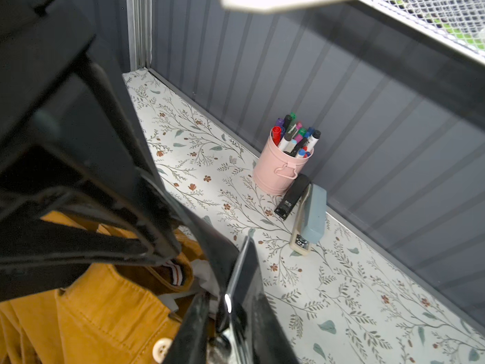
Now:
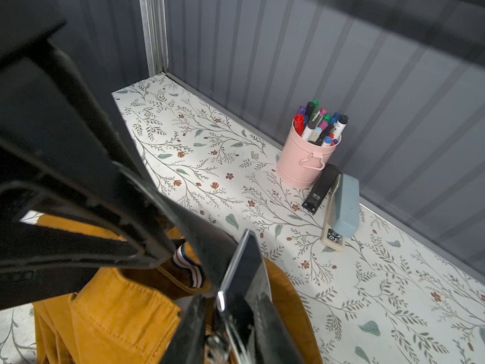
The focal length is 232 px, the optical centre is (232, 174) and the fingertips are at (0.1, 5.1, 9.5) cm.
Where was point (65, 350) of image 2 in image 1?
[30, 348]
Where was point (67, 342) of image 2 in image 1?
[33, 340]
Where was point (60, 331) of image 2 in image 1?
[25, 329]
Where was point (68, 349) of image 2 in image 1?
[34, 346]
